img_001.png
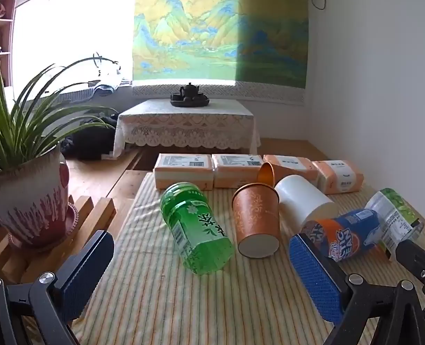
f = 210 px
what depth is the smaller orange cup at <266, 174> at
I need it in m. It's roughly 0.391 meters from the lens.
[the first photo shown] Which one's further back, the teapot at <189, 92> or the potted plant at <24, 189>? The teapot lies farther out.
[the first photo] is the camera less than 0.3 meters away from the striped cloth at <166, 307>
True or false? True.
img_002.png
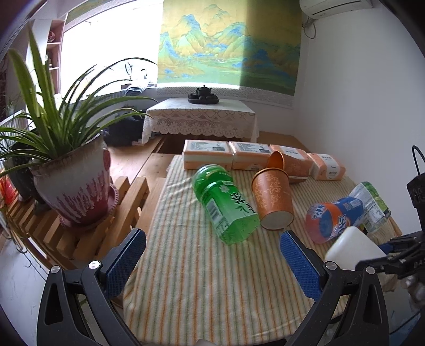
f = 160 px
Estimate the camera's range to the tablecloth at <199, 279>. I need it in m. 0.175 meters.
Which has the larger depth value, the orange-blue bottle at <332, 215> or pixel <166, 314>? The orange-blue bottle at <332, 215>.
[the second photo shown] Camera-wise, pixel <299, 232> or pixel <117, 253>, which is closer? Looks like pixel <117, 253>.
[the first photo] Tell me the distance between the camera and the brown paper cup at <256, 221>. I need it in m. I'd estimate 0.251 meters.
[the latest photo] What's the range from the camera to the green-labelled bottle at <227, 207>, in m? Its depth is about 0.205 meters.
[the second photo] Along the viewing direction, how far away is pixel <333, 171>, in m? Its depth is about 0.368 meters.
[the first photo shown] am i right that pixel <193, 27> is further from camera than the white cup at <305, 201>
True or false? True.
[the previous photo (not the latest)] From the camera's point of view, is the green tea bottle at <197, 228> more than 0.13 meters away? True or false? True.
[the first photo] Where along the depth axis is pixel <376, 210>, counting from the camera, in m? Depth: 0.259 meters.
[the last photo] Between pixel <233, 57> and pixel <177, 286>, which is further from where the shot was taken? Pixel <233, 57> is the farther one.
